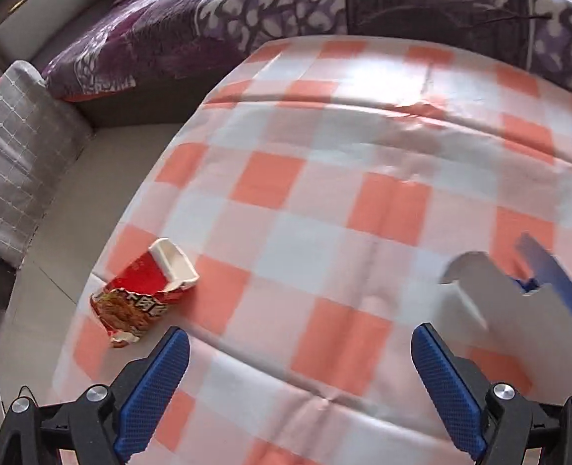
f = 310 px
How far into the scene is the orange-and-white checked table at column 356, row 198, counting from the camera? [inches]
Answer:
Roughly 9.4 inches.
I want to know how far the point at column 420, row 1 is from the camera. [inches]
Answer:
Somewhere near 11.3 inches.
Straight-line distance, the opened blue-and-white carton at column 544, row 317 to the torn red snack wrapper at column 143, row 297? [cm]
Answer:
26.4 centimeters or so.
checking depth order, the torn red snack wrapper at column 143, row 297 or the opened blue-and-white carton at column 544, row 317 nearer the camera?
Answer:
Closer: the opened blue-and-white carton
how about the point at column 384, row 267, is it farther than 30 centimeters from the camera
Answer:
Nope
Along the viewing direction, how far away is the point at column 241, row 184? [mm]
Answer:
The point at column 241, row 184 sits about 280 millimeters away.
